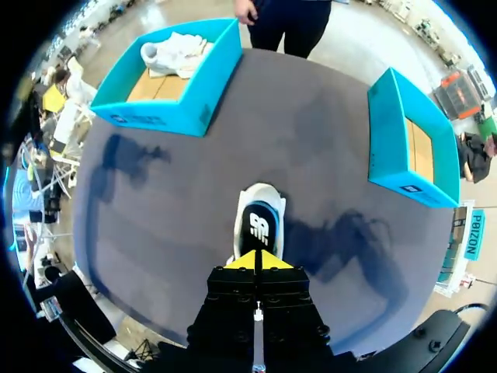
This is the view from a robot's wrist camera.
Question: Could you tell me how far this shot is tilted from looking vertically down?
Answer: 7°.

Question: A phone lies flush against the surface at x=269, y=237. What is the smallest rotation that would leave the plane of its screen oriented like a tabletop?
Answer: 17°.

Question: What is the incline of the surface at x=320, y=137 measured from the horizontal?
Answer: 0°.

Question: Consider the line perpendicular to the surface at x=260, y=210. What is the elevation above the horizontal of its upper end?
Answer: 53°.

